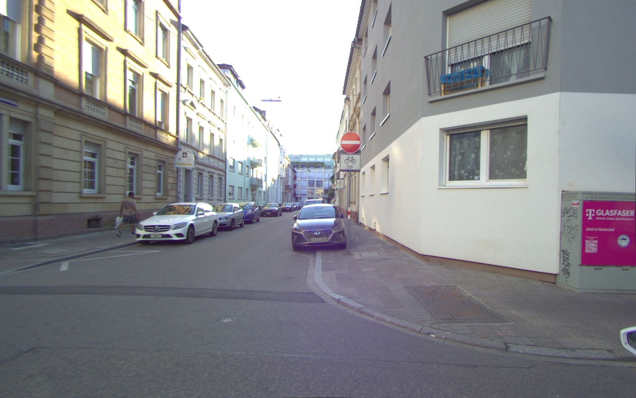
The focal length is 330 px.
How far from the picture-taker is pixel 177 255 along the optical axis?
28.2 ft

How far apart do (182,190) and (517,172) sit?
21.5 m

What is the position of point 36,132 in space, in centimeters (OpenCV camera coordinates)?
(-923, -214, 1060)

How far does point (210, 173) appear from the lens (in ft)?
92.7

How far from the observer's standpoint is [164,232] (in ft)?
36.2

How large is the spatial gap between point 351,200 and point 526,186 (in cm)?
1948

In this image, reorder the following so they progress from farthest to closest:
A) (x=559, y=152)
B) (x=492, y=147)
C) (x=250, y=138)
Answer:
(x=250, y=138), (x=492, y=147), (x=559, y=152)

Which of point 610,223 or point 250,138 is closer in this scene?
point 610,223

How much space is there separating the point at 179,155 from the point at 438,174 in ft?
56.8

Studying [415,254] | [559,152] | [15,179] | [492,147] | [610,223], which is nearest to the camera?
[610,223]

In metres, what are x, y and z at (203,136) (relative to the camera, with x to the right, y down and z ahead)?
(-9.36, -4.99, 26.04)

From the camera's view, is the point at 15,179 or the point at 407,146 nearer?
the point at 407,146

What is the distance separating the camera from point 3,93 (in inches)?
376

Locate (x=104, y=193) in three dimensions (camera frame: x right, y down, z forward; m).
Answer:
(-9.40, -0.31, 14.19)

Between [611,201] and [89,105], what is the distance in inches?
652

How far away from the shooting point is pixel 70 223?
39.8 feet

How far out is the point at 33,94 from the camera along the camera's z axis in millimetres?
10277

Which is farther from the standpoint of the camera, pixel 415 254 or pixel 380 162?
pixel 380 162

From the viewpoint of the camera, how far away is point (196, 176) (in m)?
25.6

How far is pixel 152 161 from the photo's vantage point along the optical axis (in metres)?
18.2

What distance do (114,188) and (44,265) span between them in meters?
8.29

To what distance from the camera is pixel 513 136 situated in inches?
268

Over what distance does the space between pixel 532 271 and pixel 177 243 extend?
33.6ft
